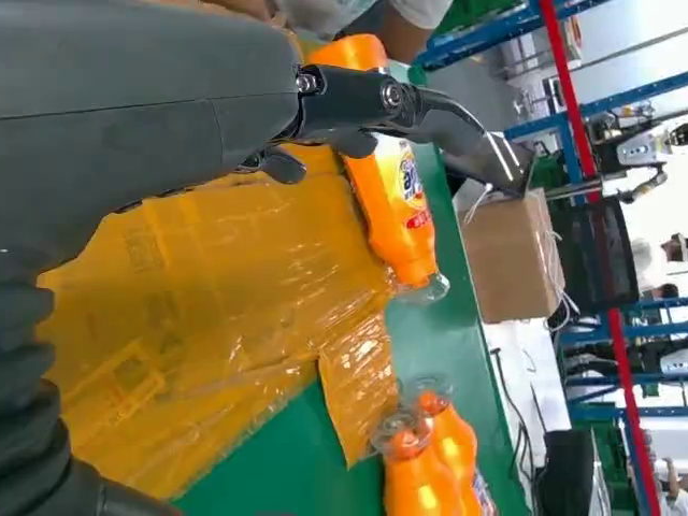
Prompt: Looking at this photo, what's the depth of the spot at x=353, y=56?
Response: 449 millimetres

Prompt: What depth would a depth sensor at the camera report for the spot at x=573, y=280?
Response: 1940 millimetres

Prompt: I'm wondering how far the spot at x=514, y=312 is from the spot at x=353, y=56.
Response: 555 millimetres

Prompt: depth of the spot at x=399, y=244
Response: 507 millimetres

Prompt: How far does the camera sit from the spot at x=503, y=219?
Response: 795 millimetres

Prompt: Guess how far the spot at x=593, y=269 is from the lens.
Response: 1904 millimetres

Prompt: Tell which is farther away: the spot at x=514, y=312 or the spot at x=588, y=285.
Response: The spot at x=588, y=285

